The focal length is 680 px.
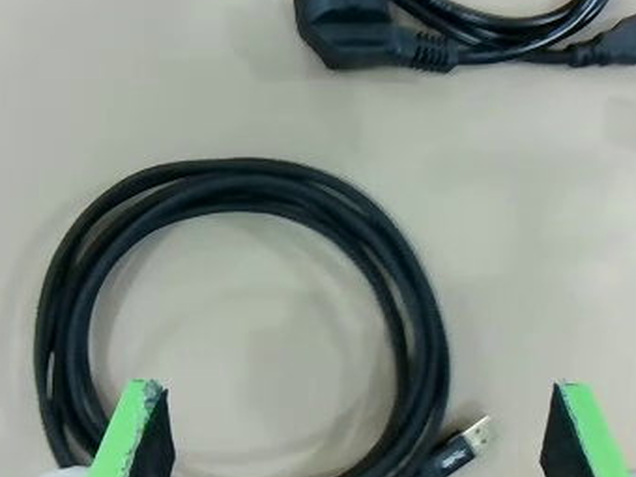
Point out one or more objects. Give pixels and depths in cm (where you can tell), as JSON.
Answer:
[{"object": "large coil", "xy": [236, 191], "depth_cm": 24.8}, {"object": "power cable", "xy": [461, 47]}]

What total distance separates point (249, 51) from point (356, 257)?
92 millimetres

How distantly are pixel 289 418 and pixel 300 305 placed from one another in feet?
0.144

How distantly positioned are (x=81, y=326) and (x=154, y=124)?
0.270 ft

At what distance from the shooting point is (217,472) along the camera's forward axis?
0.249 m

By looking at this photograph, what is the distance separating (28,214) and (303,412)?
0.131 m

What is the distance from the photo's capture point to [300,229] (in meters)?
0.261

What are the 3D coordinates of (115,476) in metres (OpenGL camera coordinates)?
(-0.035, -0.041, -0.109)

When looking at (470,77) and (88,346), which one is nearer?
(88,346)

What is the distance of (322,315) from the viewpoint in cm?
26.0

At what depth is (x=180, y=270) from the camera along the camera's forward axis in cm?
25.3

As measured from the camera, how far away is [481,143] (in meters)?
0.275

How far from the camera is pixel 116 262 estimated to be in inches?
9.54

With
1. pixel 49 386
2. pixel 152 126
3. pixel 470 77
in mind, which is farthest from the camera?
pixel 470 77

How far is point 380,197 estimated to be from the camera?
0.267 meters

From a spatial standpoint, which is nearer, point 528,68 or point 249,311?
point 249,311

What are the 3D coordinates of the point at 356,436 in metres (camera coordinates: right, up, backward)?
(0.015, -0.078, -0.258)

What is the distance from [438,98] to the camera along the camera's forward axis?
0.273m
